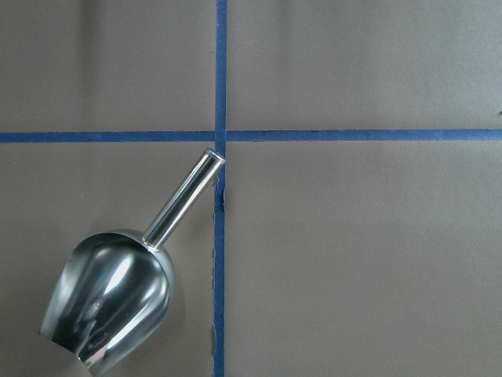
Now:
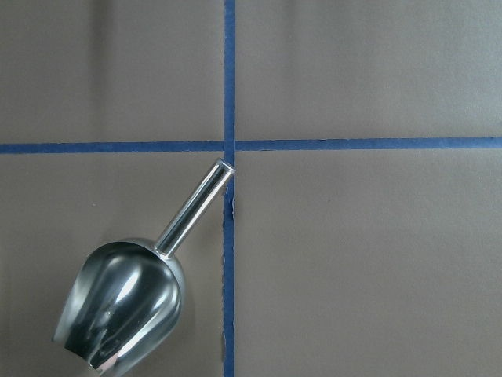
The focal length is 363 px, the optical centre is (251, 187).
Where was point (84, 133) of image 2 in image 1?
[72, 122]
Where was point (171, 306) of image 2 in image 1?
[160, 299]
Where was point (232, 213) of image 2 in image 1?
[223, 204]
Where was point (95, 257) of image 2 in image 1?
[82, 248]
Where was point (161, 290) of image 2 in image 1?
[149, 283]
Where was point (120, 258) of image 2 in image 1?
[108, 250]
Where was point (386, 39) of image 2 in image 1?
[381, 28]
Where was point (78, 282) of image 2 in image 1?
[64, 274]
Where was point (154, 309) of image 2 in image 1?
[142, 301]
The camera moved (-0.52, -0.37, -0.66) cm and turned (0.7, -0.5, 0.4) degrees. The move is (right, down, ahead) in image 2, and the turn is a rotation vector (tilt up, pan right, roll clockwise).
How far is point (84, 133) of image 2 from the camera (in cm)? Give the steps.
Same point in image 1: (72, 122)
Lens distortion: small
With the camera's turn undone = (72, 122) rotated by (-0.7, 0.5, -0.4) degrees = (76, 128)
Shift in x = 76 - 84 = -8 px, too small to triangulate
Estimated depth: about 36.1 cm
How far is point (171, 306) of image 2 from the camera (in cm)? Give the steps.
Same point in image 1: (160, 299)
Lens distortion: small
With the camera's turn undone = (160, 299) rotated by (-0.7, 0.5, -0.4) degrees = (164, 304)
Shift in x = 164 - 171 = -7 px, too small to triangulate
Estimated depth: about 31.8 cm
